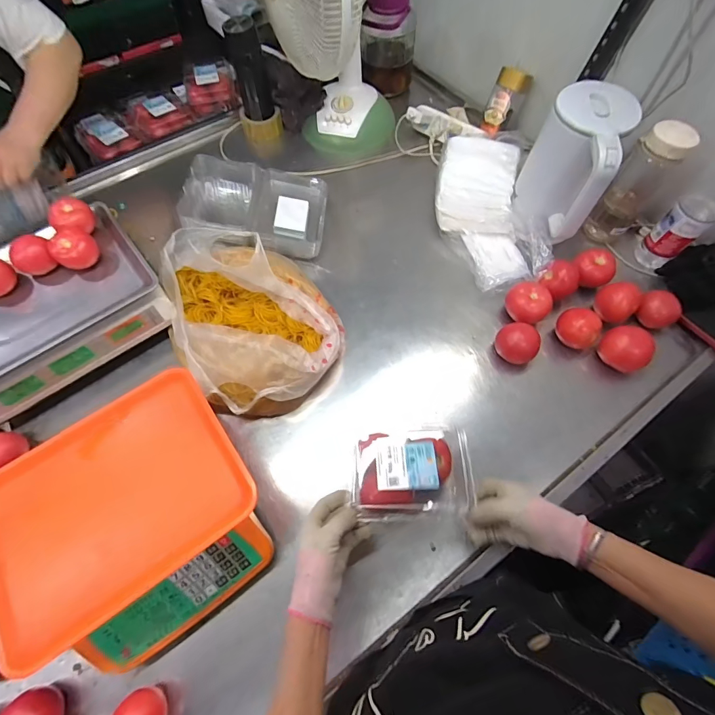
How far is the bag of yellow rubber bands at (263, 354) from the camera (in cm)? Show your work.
Opposite edges: (249, 231), (249, 416)
Real size: about 31.1 cm
Size in pixels = 416 - 231 = 185 px
Focal length: about 380 px
Distance = focal length * real size / size in pixels = 380 * 31.1 / 185 = 63.9 cm
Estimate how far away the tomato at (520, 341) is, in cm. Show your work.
Opposite edges: (493, 344), (540, 344)
Real size: about 8.0 cm
Size in pixels = 540 - 493 = 47 px
Distance = focal length * real size / size in pixels = 380 * 8.0 / 47 = 64.7 cm
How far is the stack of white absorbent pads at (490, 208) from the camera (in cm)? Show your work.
Opposite edges: (460, 136), (508, 285)
Real size: about 30.7 cm
Size in pixels = sqrt((508 - 460)^2 + (285 - 136)^2) = 157 px
Distance = focal length * real size / size in pixels = 380 * 30.7 / 157 = 74.3 cm
